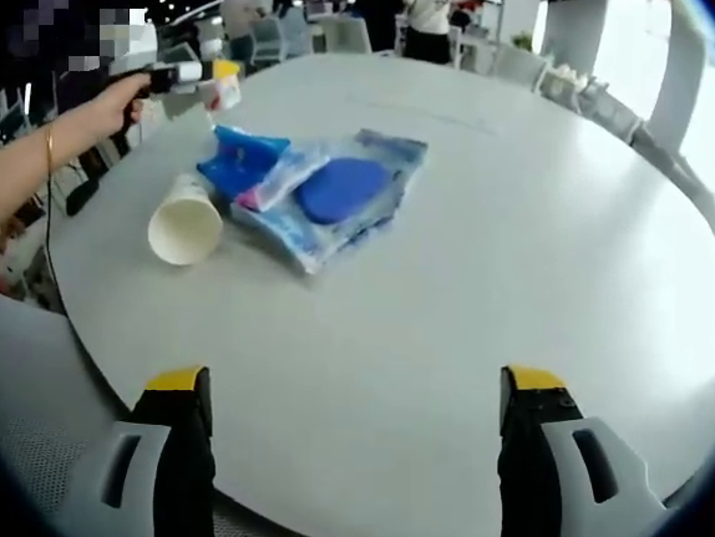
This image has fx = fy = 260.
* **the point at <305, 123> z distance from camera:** 15 in.
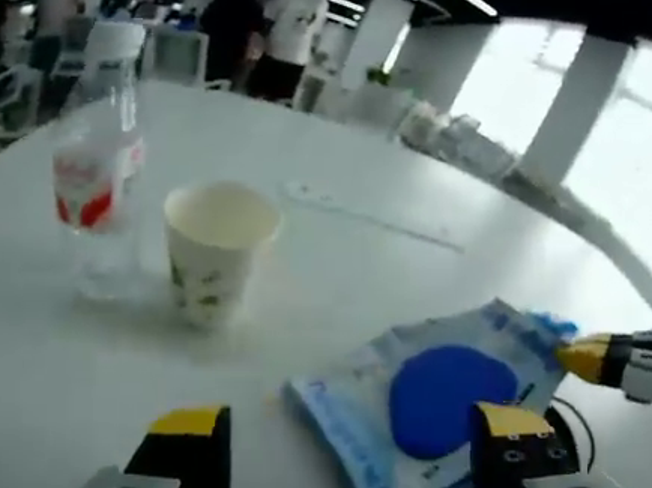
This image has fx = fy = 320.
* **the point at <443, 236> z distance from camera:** 19 in.
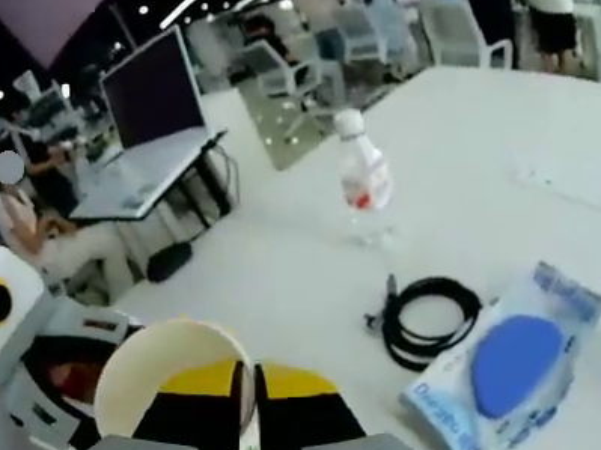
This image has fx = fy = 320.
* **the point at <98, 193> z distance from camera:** 25 in.
